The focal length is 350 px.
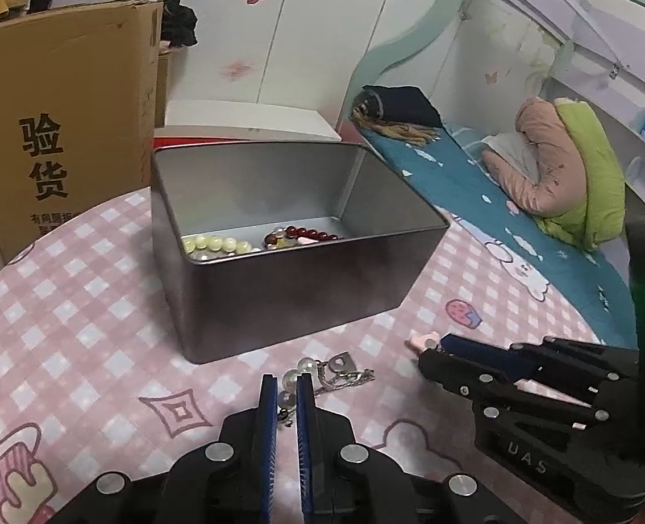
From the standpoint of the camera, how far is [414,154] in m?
1.30

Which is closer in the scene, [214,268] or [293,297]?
[214,268]

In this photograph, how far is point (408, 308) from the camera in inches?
9.10

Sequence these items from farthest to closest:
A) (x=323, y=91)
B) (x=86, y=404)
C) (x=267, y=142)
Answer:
(x=323, y=91), (x=267, y=142), (x=86, y=404)

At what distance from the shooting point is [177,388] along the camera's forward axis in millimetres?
147

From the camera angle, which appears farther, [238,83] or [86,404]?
[238,83]

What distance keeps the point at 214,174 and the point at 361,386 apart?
14.6 centimetres

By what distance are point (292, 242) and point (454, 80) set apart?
1720 millimetres

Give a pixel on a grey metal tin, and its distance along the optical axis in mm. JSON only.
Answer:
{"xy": [287, 280], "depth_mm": 146}

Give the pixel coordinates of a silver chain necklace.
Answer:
[339, 374]

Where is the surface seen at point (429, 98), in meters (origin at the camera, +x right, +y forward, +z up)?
(0.546, 1.573, 0.822)

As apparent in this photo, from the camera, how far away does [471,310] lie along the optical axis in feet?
0.82

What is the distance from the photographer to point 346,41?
128.8 centimetres

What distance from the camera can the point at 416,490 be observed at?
0.219ft

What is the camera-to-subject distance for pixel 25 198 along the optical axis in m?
0.62

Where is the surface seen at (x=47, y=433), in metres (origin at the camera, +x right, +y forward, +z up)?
(-0.121, 0.106, -0.074)

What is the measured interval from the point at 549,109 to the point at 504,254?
4.547 ft

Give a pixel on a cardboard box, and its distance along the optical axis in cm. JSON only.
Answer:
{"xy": [59, 126], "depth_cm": 55.6}

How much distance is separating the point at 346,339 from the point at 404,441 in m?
0.07

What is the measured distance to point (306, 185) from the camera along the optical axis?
24.2 cm
